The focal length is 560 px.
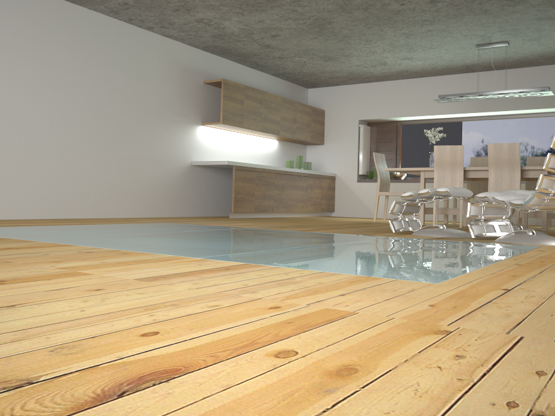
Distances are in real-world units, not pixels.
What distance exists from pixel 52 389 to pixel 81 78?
618 centimetres

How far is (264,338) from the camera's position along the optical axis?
3.70 ft

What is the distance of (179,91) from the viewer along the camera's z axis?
7768mm

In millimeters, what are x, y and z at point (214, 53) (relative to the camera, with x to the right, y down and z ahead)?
(-937, -2317, 8296)

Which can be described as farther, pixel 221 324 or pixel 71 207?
pixel 71 207

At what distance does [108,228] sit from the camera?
463 centimetres

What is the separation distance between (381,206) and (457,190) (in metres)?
5.08

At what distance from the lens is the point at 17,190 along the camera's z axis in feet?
19.1

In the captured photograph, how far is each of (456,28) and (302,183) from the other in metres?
3.65

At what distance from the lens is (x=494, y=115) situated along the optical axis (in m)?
9.28

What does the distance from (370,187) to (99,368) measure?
9390 mm

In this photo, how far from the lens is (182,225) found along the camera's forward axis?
5.61 meters

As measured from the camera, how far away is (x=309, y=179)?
9620mm

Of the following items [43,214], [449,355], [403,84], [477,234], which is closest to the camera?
[449,355]

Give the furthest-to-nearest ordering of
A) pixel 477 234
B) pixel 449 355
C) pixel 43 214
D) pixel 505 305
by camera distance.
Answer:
1. pixel 43 214
2. pixel 477 234
3. pixel 505 305
4. pixel 449 355

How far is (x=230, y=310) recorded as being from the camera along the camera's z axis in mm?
1396

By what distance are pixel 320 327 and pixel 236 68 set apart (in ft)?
26.4

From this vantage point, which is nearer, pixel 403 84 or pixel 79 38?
pixel 79 38

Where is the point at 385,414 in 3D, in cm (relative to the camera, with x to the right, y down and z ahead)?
(14, 27, 75)

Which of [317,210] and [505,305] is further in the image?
[317,210]

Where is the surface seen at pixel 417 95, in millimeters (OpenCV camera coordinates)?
(2406, -1949, 9591)

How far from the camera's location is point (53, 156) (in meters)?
6.14

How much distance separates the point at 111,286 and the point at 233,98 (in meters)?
6.76
